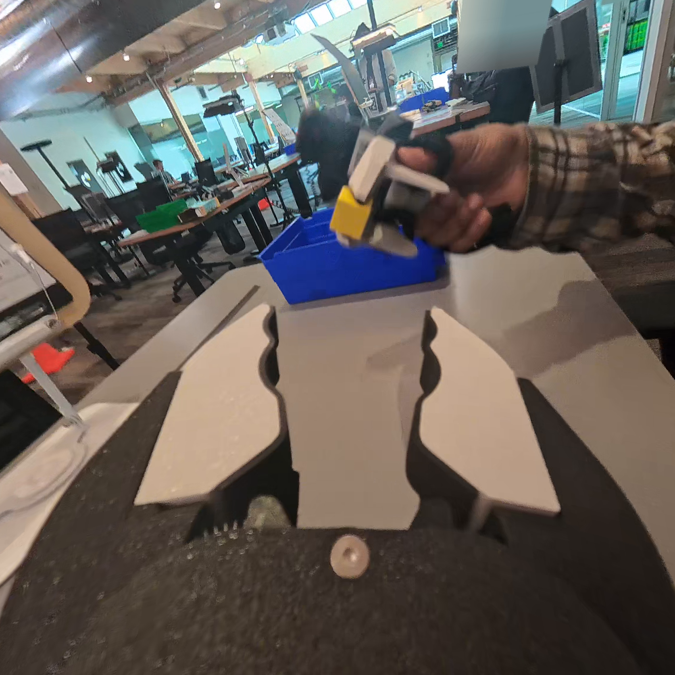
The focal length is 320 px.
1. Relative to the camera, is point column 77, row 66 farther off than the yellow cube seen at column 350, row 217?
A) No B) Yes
B
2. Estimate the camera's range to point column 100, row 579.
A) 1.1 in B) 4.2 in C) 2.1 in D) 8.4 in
C
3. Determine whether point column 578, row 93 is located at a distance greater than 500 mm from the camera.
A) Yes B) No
A
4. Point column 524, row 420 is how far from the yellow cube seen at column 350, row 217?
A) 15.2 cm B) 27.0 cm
A
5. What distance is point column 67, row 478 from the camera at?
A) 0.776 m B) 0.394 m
B
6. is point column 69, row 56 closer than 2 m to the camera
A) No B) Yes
A
